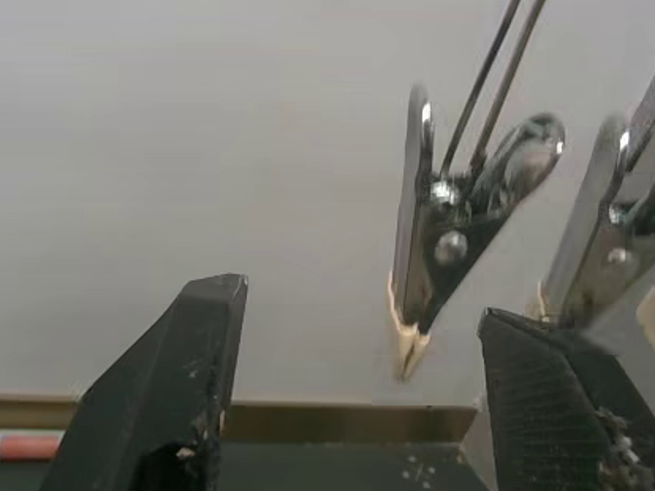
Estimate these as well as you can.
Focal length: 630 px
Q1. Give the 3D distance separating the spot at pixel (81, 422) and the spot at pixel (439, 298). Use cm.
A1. 9.9 cm.

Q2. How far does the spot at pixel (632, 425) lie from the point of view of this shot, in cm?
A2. 7.0 cm.

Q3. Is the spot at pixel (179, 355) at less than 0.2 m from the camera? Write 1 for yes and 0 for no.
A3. 1

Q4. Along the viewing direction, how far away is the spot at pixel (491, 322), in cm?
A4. 10.5 cm.

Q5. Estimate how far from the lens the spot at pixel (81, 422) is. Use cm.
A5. 6.6 cm.

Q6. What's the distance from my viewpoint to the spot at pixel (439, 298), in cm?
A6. 14.9 cm.

